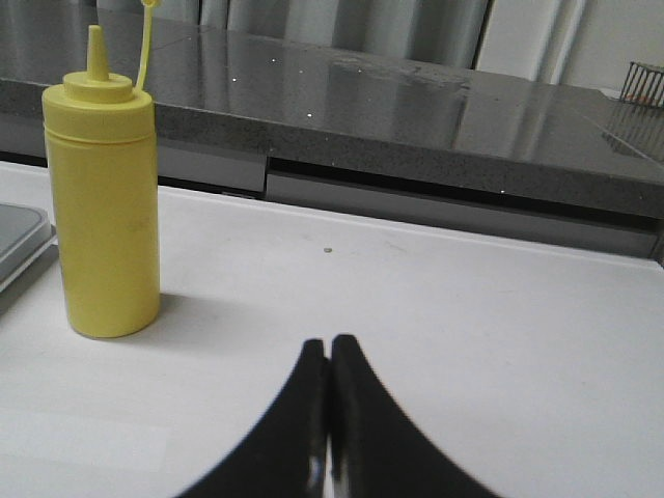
Query: What is the depth value of the spot at (93,353)?
1. 34.2 centimetres
2. 11.8 centimetres
3. 58.3 centimetres
4. 20.1 centimetres
Result: 1.
Query: How far apart, point to point, are the spot at (558,19) and the spot at (376,353)?
1. 92.9 centimetres
2. 172.4 centimetres
3. 50.1 centimetres
Result: 1.
Query: The spot at (223,266) vs the spot at (250,388): is the first one farther from the camera?
1. No
2. Yes
Result: 2.
Query: Between the spot at (93,353) and the spot at (223,266), how far is it?
1. 14.3 centimetres
2. 57.1 centimetres
3. 22.7 centimetres
4. 36.0 centimetres
Result: 1.
Query: Depth estimate for the spot at (376,353), please.
1. 38.6 centimetres
2. 19.0 centimetres
Result: 1.
Query: Let me know whether the spot at (558,19) is farther from the camera than 200 centimetres.
1. Yes
2. No
Result: 2.
